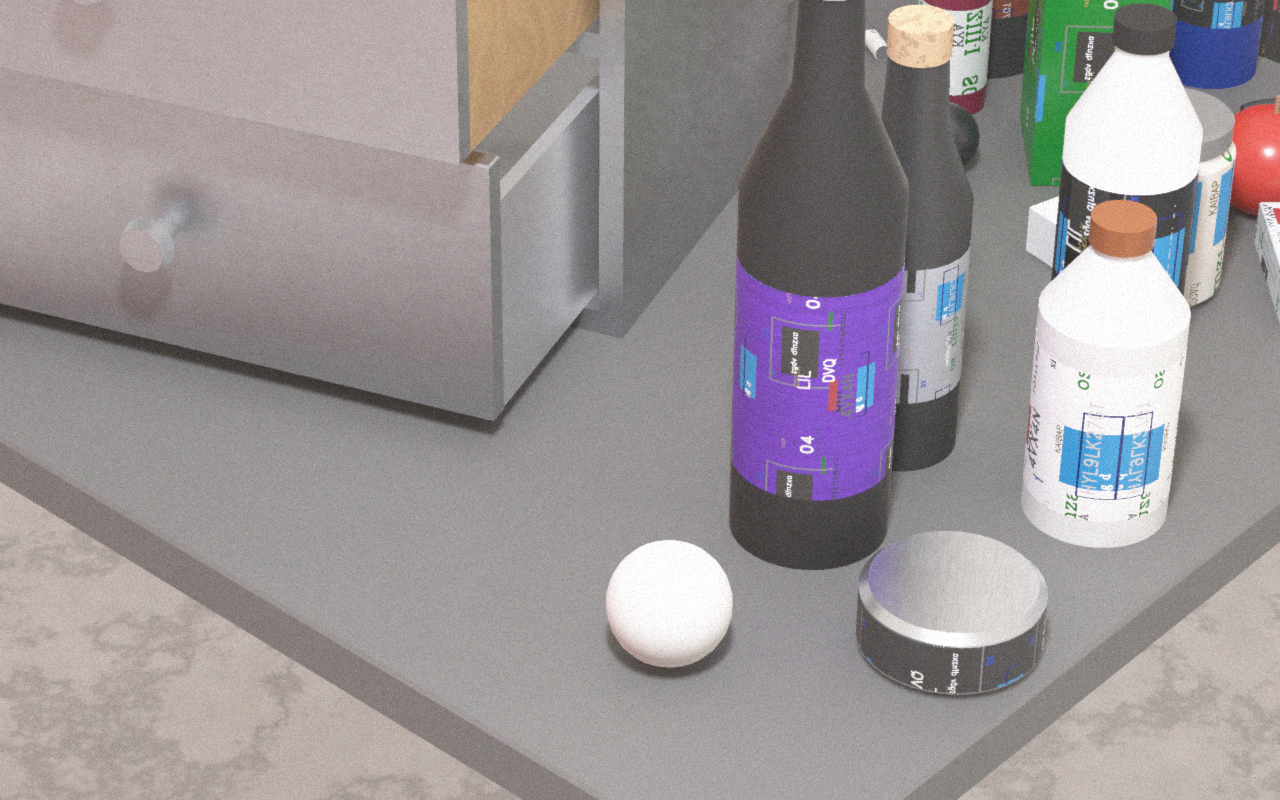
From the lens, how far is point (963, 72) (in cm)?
187.2

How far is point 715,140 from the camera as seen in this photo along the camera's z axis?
1.758 m

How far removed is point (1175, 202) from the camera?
5.206 feet

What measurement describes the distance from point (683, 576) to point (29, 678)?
53.31 inches

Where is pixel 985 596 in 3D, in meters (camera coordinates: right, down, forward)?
(0.154, 0.088, 1.443)

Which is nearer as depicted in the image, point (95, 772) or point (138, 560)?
point (138, 560)

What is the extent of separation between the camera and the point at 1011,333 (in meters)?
1.692

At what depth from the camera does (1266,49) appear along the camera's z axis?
268.1cm

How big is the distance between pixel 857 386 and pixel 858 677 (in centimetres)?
13.1

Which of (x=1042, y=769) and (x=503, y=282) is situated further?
(x=1042, y=769)

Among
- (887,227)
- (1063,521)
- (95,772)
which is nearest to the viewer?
(887,227)

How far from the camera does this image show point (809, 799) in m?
1.381

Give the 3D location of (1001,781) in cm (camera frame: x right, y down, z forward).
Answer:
(28.6, 30.2, 256.6)

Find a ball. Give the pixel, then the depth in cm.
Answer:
[669,603], 141.9 cm

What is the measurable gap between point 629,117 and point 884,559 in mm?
288

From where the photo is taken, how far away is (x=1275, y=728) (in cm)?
262.4

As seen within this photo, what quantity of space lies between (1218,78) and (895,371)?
0.516 meters

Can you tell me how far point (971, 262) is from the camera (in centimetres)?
175.2

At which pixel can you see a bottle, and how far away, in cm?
[1106, 387], 148.5 cm
